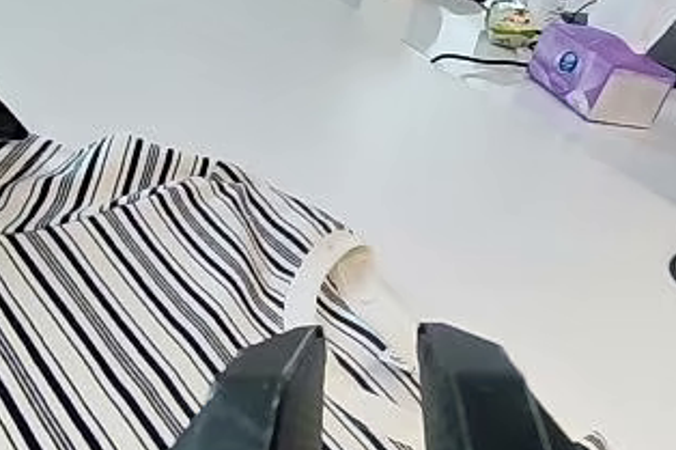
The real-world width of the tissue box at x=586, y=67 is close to 3.4 inches.
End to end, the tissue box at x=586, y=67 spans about 5.9 inches.
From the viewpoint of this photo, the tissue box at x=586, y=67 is 26.9 inches away.
